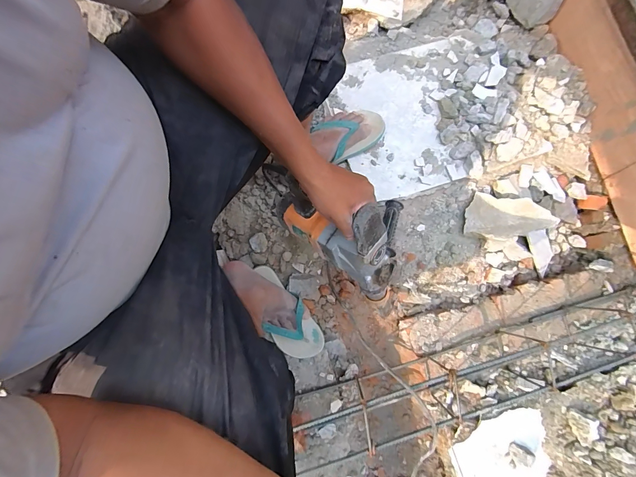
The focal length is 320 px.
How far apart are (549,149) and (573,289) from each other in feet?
1.275

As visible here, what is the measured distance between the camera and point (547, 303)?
84.0 centimetres

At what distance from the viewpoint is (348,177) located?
456mm

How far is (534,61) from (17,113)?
1.165 metres

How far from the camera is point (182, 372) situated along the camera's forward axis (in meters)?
0.362

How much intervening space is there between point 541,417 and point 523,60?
959 mm

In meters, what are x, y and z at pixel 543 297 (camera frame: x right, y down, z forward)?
(0.605, 0.159, 0.845)

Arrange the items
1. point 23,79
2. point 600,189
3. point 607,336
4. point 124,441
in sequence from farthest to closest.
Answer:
point 600,189, point 607,336, point 124,441, point 23,79

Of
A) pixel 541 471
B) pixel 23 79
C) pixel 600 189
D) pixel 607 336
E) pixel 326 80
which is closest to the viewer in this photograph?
pixel 23 79

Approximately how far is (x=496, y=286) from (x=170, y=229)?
0.860 m

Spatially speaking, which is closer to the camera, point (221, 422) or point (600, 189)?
point (221, 422)

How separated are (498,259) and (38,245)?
3.247 ft

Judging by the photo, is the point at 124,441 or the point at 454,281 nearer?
the point at 124,441

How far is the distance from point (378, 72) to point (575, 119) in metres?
0.574

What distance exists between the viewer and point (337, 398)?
2.523ft

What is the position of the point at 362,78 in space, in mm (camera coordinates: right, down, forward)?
(122, -437, 864)

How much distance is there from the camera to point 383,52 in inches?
34.67

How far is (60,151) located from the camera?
231 millimetres

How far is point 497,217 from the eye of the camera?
0.824 metres

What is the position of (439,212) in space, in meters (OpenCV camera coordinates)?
(0.331, -0.073, 0.862)

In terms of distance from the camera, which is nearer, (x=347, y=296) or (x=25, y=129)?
(x=25, y=129)

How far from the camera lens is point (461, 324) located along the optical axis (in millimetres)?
819

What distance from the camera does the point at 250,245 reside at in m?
0.790
